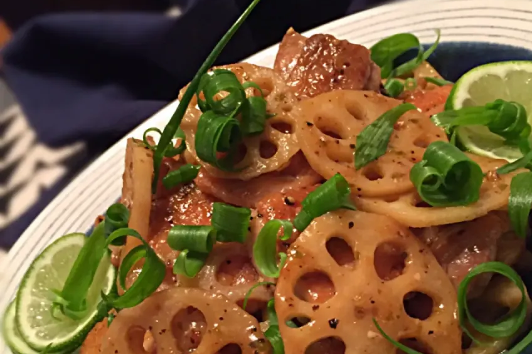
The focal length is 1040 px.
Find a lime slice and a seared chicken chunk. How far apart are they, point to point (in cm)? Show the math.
Lime slice: at (522, 90), depth ≈ 36.4 cm
Seared chicken chunk: at (324, 64), depth ≈ 38.2 cm
Offset in the image plane ≈ 7.0 cm
Depth offset = 38.2 − 36.4 = 1.8 cm
Total distance = √(offset in the image plane² + depth offset²) = √(7.0² + 1.8²) = 7.2 cm
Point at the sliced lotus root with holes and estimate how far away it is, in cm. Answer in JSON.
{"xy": [349, 304], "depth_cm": 31.9}
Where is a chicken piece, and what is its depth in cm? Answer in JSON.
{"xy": [258, 184], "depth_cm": 36.3}
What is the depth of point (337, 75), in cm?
37.8
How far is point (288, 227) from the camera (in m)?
0.342
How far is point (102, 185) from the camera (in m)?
0.467
